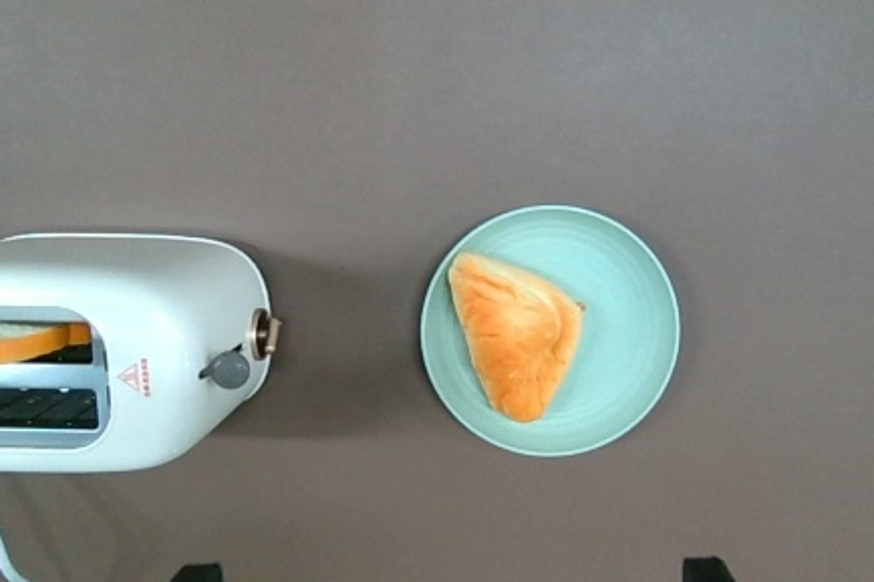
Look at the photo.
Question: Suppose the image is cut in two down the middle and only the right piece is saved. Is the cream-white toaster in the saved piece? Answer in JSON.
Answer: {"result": "no"}

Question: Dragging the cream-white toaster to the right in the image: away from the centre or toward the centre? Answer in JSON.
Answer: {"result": "toward the centre"}

